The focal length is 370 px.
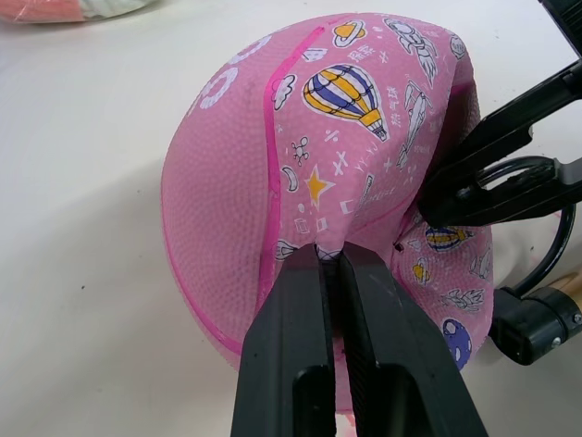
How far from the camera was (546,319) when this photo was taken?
21.6 centimetres

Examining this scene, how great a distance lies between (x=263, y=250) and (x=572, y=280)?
23.3 centimetres

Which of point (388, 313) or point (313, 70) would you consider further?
point (313, 70)

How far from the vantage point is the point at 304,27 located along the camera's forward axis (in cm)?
12.1

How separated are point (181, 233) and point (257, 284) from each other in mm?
33

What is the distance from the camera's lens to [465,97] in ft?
0.488

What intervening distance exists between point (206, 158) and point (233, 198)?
0.049 ft

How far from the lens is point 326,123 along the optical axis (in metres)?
0.093

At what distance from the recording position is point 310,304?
0.068m

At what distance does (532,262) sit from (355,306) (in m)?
0.253

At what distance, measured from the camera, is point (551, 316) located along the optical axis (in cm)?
21.7

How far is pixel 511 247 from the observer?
0.879ft

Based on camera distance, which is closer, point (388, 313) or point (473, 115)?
point (388, 313)

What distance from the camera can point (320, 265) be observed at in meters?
0.085

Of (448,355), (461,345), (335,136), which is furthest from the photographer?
(461,345)

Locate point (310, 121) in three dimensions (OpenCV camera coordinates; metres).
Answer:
(0.005, -0.025, 0.094)

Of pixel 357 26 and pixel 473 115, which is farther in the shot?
pixel 473 115

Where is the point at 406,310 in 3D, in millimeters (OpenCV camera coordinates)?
(22, 17, 68)

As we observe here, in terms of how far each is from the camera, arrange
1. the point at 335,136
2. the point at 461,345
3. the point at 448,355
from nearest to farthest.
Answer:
the point at 448,355 → the point at 335,136 → the point at 461,345

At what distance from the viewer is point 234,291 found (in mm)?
115

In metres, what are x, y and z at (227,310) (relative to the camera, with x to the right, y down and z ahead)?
(-0.021, 0.030, 0.117)

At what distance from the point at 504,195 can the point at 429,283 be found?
5.0 cm

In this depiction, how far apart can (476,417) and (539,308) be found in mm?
211
